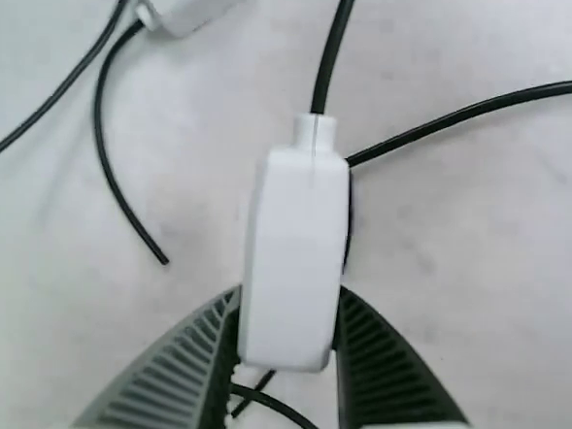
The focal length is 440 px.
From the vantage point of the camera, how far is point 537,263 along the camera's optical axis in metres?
0.178

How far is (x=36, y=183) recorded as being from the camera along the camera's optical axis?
221 mm

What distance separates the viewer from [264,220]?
0.103 metres

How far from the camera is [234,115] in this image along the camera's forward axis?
0.670 ft

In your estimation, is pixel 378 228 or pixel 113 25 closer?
pixel 378 228

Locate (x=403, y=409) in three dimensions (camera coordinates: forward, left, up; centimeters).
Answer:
(8.4, -2.3, -3.7)

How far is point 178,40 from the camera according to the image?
0.210 m

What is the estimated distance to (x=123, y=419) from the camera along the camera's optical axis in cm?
7.9

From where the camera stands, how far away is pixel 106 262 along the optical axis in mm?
213

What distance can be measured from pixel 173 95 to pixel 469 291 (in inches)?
6.28

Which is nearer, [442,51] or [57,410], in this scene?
[442,51]

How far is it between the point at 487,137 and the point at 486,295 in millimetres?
66

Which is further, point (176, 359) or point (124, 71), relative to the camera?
point (124, 71)

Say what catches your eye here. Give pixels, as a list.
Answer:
- black cord [329, 46]

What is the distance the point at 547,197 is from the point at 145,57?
18.9 centimetres

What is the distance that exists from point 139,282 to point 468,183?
0.510 feet

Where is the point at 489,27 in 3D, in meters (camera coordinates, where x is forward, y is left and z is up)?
(0.185, -0.085, 0.078)

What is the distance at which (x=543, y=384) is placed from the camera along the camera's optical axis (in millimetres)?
176
